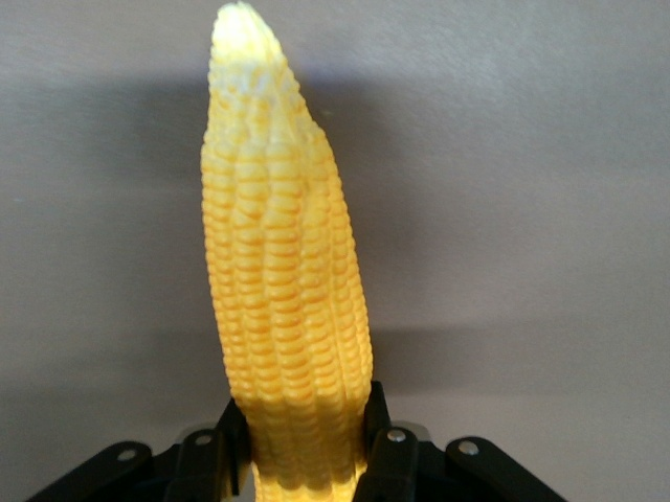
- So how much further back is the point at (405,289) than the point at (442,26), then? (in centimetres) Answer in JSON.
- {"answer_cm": 3.2}
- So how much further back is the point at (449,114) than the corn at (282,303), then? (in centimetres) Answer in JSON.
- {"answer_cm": 2.1}
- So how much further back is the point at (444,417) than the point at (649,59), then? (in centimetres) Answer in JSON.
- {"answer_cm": 5.1}
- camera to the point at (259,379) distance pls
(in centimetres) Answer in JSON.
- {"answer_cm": 11.6}
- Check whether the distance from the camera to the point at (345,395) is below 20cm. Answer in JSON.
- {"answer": true}
